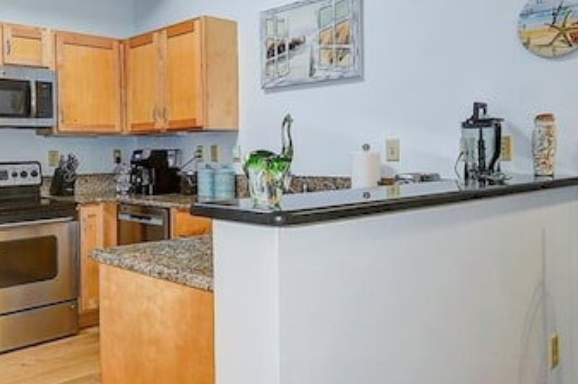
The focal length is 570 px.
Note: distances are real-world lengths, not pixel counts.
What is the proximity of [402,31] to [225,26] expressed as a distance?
4.34 feet

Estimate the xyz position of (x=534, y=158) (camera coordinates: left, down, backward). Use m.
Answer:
(-1.00, -0.15, -2.48)

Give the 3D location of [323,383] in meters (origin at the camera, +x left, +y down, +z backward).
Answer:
(-0.07, 0.42, -1.31)

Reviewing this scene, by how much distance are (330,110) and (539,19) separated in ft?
3.95

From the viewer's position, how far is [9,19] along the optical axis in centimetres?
388

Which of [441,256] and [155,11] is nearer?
[441,256]

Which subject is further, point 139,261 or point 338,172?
point 338,172

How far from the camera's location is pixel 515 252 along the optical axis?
2.04 metres

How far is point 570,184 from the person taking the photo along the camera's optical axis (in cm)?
229

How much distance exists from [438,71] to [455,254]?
1.42m

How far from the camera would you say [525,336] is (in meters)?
2.10

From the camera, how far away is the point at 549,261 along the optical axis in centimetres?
227

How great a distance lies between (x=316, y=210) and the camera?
49.1 inches

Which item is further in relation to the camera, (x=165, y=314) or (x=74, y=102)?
(x=74, y=102)

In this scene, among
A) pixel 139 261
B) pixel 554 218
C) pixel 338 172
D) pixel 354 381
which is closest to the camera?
pixel 354 381

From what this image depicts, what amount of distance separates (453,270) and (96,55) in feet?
10.8

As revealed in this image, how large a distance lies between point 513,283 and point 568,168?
0.76 m

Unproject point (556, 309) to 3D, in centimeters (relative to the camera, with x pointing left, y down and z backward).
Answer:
(-100, 44, -233)

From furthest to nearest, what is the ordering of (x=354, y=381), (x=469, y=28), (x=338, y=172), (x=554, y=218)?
(x=338, y=172)
(x=469, y=28)
(x=554, y=218)
(x=354, y=381)

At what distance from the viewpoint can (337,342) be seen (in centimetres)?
134

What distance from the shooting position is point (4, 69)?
357 centimetres

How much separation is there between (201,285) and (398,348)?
20.9 inches

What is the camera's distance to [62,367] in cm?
319
